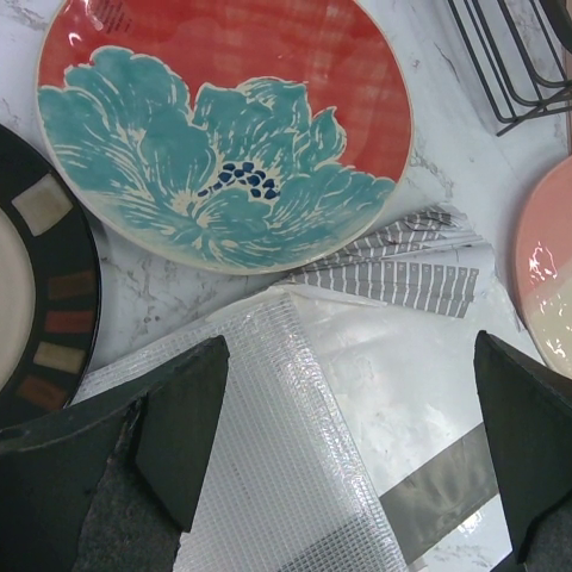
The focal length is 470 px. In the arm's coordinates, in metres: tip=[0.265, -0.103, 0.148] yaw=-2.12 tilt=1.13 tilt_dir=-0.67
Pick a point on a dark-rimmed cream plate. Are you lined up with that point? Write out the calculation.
Dark-rimmed cream plate: pixel (38, 299)
Where the gripper would land if lowered vertically: (299, 370)
Gap right in the picture ≈ -0.137 m
Gap up in the picture ≈ 0.034 m
Picture right, in the arm's axes = (cos(yaw), sin(yaw)) = (cos(-2.12), sin(-2.12)) = (-0.522, -0.853)
Picture up, in the arm's axes = (-sin(yaw), cos(yaw)) = (0.853, -0.522)
Move = gap right · picture right + gap up · picture up = -0.137 · (-0.522, -0.853) + 0.034 · (0.853, -0.522) = (0.101, 0.099) m
Goal = tip + move = (0.265, -0.103) + (0.101, 0.099) = (0.366, -0.004) m
Distance to move = √(0.101² + 0.099²) = 0.141 m
Lined up (within 0.02 m)? 0.141 ≥ 0.02, so no
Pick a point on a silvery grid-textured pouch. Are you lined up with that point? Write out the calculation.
Silvery grid-textured pouch: pixel (312, 417)
Where the gripper would land if lowered vertically: (299, 370)
Gap right in the picture ≈ 0.008 m
Gap up in the picture ≈ -0.026 m
Picture right, in the arm's axes = (cos(yaw), sin(yaw)) = (cos(-2.12), sin(-2.12)) = (-0.522, -0.853)
Picture up, in the arm's axes = (-sin(yaw), cos(yaw)) = (0.853, -0.522)
Move = gap right · picture right + gap up · picture up = 0.008 · (-0.522, -0.853) + (-0.026) · (0.853, -0.522) = (-0.026, 0.007) m
Goal = tip + move = (0.265, -0.103) + (-0.026, 0.007) = (0.239, -0.096) m
Distance to move = √((-0.026)² + 0.007²) = 0.027 m
Lined up (within 0.02 m)? 0.027 ≥ 0.02, so no
